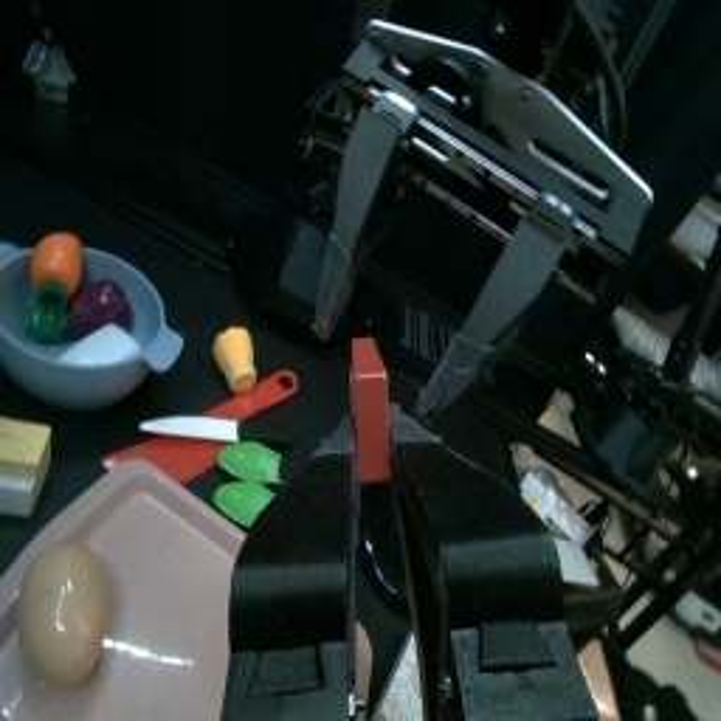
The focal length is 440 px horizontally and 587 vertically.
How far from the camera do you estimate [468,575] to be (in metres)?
0.072

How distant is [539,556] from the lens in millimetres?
73

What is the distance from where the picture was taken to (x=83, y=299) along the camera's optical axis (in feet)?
1.211

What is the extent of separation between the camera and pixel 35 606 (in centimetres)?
22.4

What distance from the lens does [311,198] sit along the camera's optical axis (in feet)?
1.772

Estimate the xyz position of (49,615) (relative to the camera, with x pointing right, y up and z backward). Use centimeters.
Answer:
(-15.9, -9.6, -22.3)

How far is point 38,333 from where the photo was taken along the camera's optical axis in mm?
355

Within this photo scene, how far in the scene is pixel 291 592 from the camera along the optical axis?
7.1 centimetres

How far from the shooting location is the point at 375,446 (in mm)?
120

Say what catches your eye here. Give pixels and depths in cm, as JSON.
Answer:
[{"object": "salmon", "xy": [367, 429], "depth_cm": 12.0}]
